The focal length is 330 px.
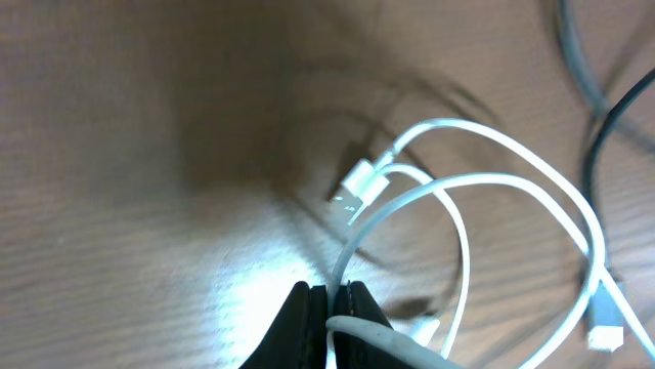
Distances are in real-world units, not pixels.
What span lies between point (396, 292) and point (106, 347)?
12.4cm

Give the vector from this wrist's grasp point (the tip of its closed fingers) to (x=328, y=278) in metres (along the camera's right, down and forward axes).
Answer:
(0.000, 0.008, 0.051)

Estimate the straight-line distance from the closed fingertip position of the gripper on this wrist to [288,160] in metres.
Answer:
0.062

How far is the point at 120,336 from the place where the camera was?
133mm

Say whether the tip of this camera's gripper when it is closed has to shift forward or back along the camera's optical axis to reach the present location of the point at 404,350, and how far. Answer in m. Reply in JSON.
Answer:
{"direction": "back", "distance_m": 0.035}

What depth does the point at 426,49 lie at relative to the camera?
0.141m

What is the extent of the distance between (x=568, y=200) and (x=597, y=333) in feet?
0.245

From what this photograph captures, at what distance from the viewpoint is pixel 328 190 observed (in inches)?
5.56

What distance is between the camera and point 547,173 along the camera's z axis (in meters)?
0.161

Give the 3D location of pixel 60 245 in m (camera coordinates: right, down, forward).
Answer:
(-0.102, 0.023, 0.124)

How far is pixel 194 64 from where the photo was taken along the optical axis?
0.410ft

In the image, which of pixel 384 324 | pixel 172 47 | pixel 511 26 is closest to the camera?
pixel 384 324

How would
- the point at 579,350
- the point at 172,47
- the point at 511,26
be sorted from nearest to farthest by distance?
1. the point at 172,47
2. the point at 511,26
3. the point at 579,350

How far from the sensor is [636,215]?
17.5cm

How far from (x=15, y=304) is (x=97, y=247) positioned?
3.6 centimetres

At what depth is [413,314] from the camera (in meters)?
0.158

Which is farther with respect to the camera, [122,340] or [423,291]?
[423,291]

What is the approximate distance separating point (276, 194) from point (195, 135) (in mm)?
39

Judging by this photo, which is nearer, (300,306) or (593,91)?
(300,306)

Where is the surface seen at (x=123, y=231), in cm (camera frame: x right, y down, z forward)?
(-8.0, 1.8, 12.8)

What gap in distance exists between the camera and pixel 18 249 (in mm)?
122

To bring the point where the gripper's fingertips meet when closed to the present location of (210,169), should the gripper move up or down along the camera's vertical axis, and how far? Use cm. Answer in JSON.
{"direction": "up", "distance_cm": 4.0}

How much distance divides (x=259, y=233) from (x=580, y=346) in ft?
0.608

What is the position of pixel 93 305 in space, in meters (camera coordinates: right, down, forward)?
(-0.093, 0.048, 0.130)

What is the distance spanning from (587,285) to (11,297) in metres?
0.262

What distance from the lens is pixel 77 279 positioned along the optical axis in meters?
0.127

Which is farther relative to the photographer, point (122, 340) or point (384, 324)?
point (122, 340)
